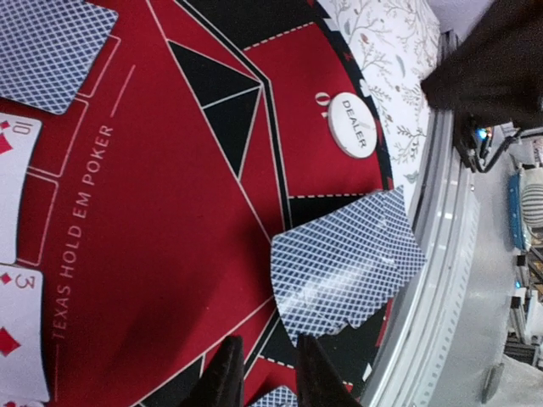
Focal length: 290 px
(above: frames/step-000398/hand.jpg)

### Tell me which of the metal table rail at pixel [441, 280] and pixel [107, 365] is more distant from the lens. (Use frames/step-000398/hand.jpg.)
The metal table rail at pixel [441, 280].

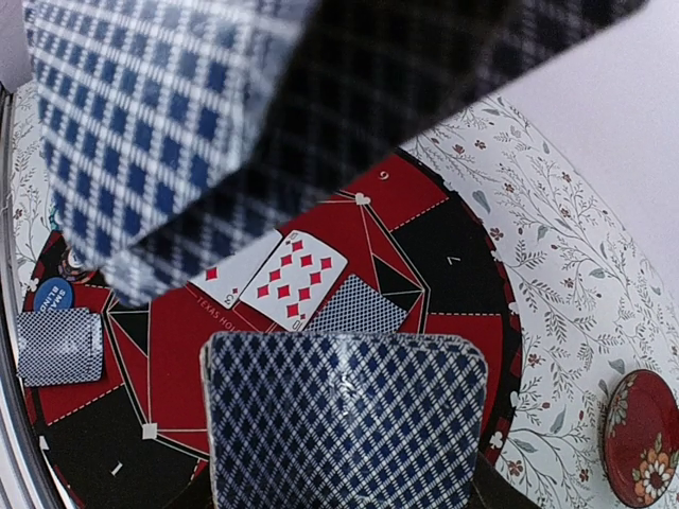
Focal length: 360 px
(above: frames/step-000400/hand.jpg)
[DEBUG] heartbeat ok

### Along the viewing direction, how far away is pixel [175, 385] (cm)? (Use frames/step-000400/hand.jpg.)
25cm.

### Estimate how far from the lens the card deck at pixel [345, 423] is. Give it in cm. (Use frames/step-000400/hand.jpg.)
6cm.

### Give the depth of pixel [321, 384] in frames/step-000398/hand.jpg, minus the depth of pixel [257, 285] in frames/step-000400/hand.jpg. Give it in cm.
-24cm.

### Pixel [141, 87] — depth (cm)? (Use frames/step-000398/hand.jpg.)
12cm.

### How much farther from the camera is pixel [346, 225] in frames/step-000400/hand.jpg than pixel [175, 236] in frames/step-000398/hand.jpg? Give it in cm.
22cm.

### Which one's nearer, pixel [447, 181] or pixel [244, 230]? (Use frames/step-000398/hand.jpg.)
Pixel [244, 230].

